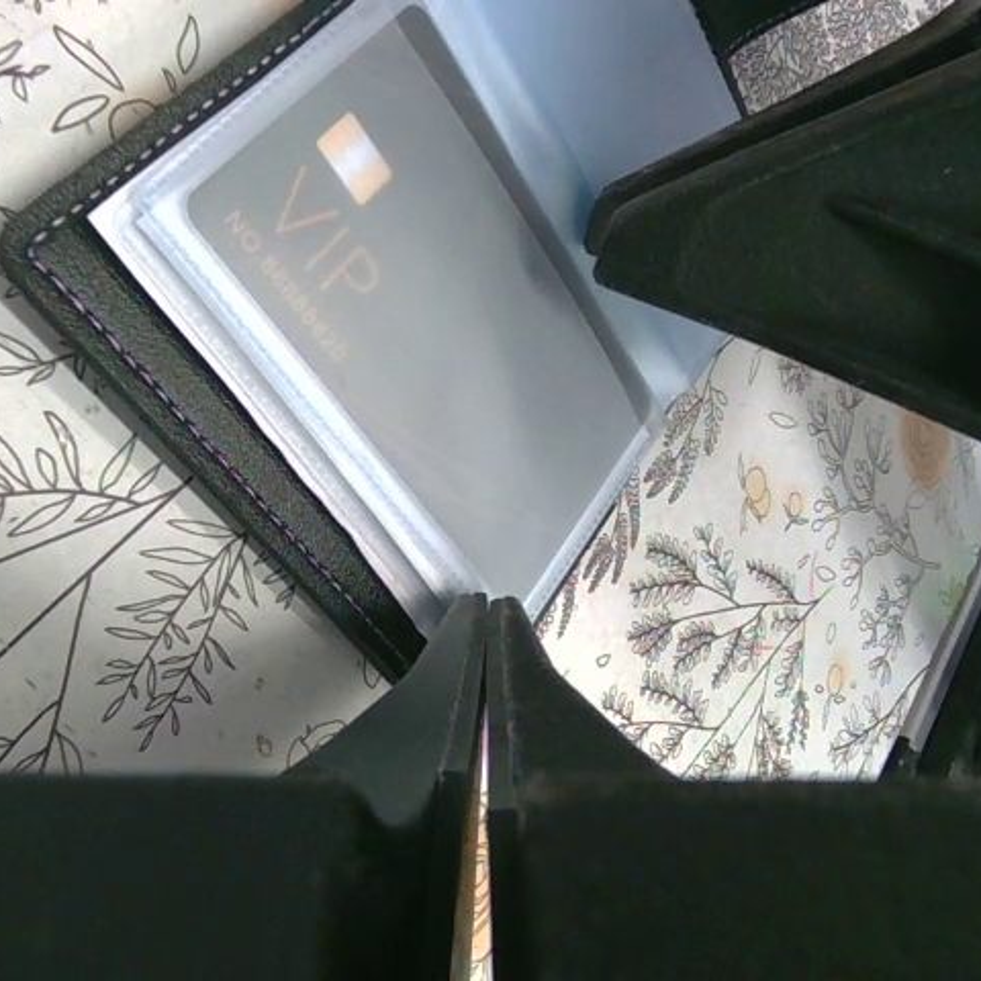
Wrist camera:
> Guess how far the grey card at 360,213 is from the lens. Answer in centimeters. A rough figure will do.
It's 13 centimeters away.
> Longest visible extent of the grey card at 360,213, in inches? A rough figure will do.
I'd put the grey card at 360,213 at 3 inches.
